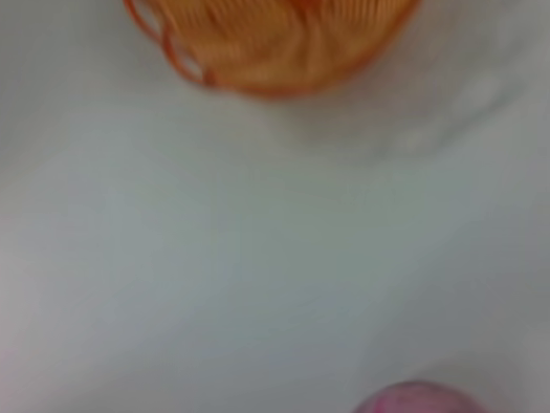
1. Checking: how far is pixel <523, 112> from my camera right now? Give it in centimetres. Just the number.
25.2
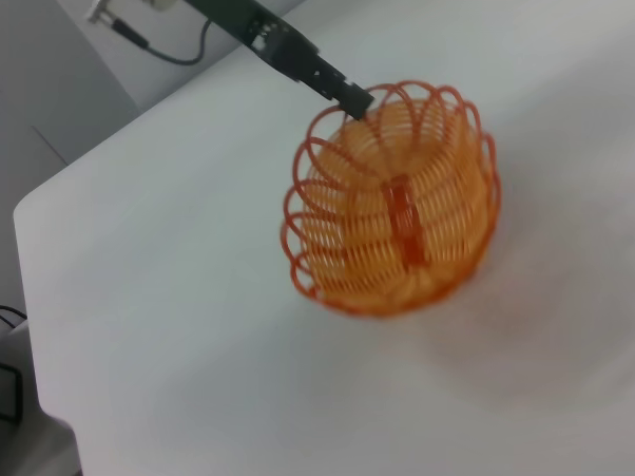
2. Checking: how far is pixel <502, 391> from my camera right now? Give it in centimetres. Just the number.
33.0
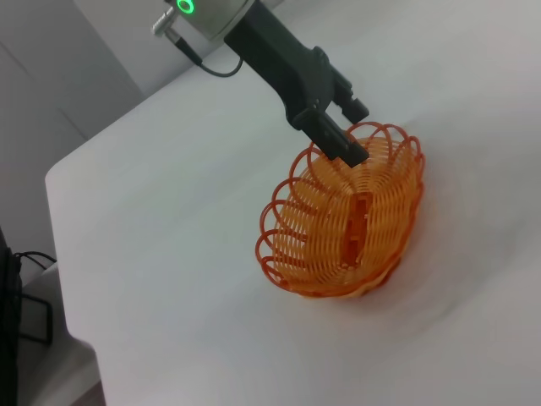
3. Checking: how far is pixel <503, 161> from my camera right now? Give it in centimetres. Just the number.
39.4
